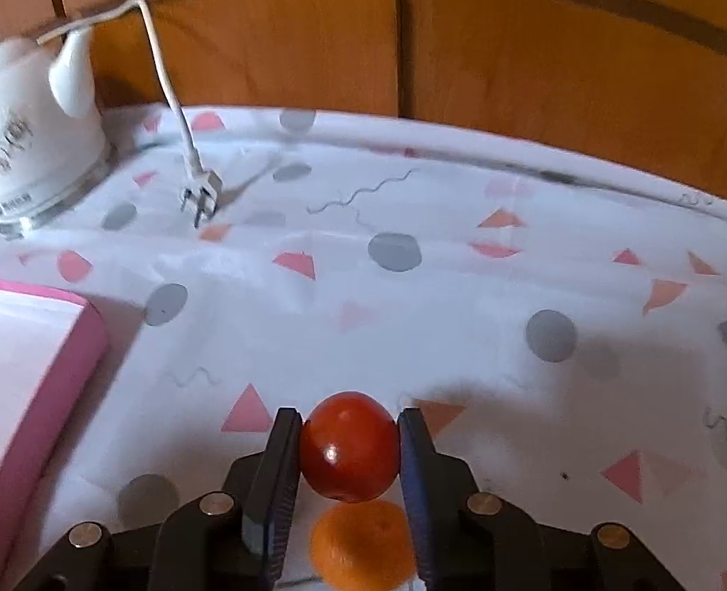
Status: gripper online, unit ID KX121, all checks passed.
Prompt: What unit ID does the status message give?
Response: The unit ID is KX121.

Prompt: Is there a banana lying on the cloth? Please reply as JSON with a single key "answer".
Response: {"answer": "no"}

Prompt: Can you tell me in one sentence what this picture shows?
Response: A black gripper holds a shiny red tomato above a patterned tablecloth, with an orange fruit just below it, a white kettle-like object and a loose plug at the back, and a pink-edged white item on the left.

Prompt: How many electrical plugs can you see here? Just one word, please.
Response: One

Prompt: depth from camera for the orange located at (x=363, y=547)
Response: 5.0 in

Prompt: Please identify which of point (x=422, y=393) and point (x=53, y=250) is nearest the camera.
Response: Point (x=422, y=393)

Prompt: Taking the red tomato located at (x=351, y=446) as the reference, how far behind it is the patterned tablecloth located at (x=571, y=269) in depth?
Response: 4.7 in

